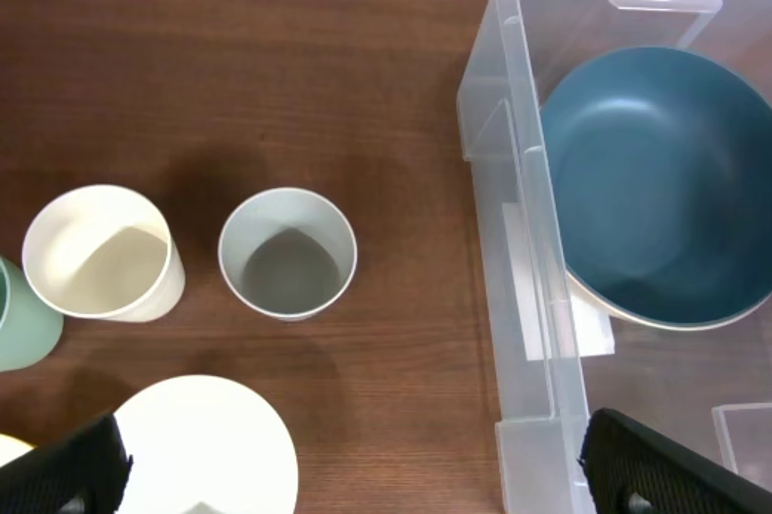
### A stop to keep the whitish cup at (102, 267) from being dragged toward the gripper should go on which side of the whitish cup, right or left, in the camera's view?
right

### If the wrist camera were remounted upside down, on which side of the gripper would the whitish cup show up in its photos, right or left?
right

### Which side edge of the image is the white plate at (205, 436) not close to, left or right?
right

